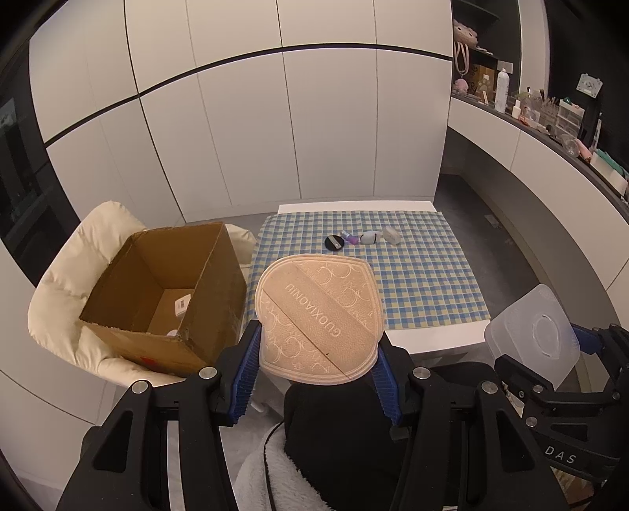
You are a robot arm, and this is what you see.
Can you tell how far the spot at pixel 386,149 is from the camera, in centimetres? around 126.0 cm
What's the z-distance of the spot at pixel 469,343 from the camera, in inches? around 16.9 in
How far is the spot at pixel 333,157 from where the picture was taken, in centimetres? around 131.1 cm
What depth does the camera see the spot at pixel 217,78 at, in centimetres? around 92.2 cm
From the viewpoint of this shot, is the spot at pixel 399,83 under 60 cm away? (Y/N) N
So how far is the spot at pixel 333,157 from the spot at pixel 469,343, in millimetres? around 1215 mm
